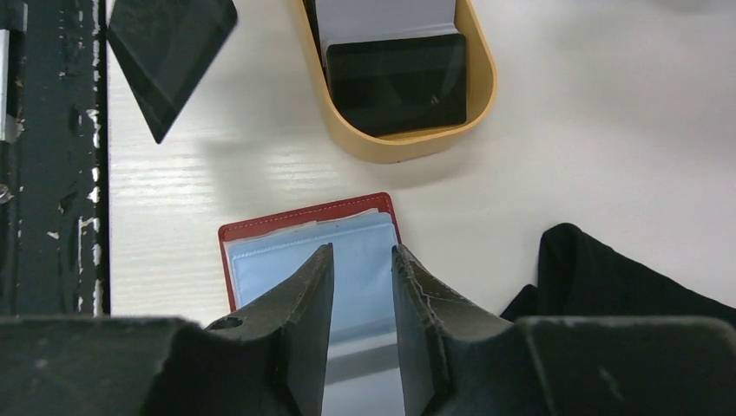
Input: If a printed copy of the photo were rotated by 180 degrees twice, where would the red card holder seen at x=256, y=227 be, left or right?
Output: left
Input: Which side should I shove the black cloth seen at x=594, y=283 from, right or left, so it slides out of the frame across the closer side edge?
Output: left
